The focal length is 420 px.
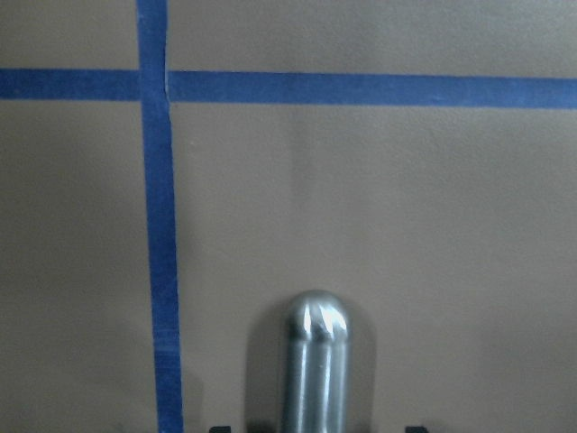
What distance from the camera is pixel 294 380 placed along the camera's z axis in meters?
0.15

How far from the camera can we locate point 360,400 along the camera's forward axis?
0.526 ft

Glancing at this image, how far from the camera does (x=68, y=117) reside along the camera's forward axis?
14.0 centimetres

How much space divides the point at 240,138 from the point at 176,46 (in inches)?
1.40

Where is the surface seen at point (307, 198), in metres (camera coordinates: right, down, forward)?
(0.007, -0.007, 0.146)

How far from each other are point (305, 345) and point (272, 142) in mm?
71

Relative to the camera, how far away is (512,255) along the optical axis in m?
0.15

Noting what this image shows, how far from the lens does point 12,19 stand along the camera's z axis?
5.26 inches

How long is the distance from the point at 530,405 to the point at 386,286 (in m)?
0.08

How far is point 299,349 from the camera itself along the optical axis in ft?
0.48

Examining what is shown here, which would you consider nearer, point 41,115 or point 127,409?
point 41,115

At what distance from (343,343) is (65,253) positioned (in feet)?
0.34

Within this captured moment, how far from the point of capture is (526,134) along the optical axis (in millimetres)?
142

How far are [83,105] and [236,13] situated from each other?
0.193 feet

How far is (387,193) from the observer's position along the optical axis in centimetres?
14.6

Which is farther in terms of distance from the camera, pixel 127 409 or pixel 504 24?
pixel 127 409

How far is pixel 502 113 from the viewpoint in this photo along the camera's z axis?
0.463 ft

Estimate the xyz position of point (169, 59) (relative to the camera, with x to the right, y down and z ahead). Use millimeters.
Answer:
(-39, -52, 137)

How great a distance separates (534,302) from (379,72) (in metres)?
0.10

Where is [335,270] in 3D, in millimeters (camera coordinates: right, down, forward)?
(17, 18, 150)
